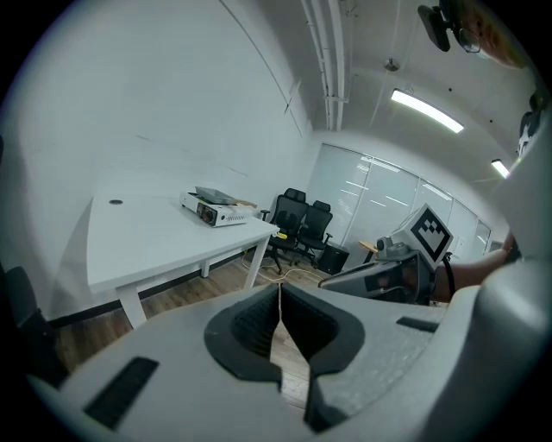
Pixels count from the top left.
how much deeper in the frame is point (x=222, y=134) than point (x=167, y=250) By about 21.4 inches.
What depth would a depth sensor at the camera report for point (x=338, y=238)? I'd say 98.1 inches.
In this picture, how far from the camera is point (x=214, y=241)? Maybe 17.0 inches.
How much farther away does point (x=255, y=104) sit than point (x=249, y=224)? Point (x=255, y=104) is 7.8 inches farther back.
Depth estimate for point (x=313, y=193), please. Estimated at 102.7 inches.
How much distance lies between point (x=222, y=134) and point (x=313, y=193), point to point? Roughly 83.9 inches in a straight line.
